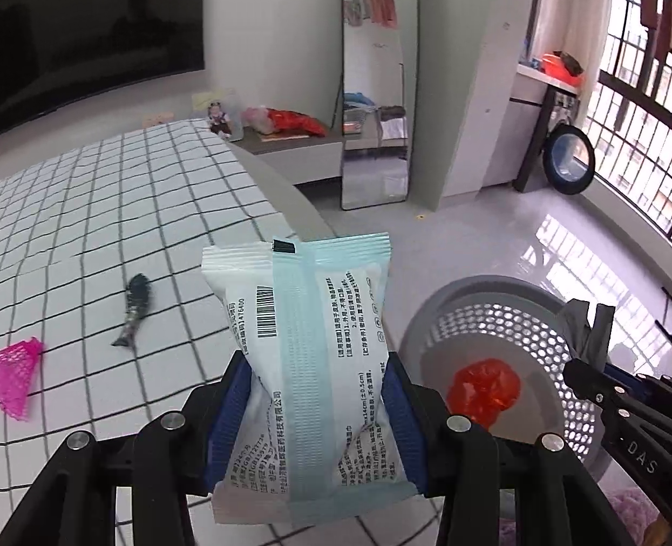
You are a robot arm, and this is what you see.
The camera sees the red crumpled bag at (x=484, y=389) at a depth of 38.7 centimeters.
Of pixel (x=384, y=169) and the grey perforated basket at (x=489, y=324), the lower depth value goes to the grey perforated basket at (x=489, y=324).
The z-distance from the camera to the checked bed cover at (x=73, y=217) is 32.1 centimeters.
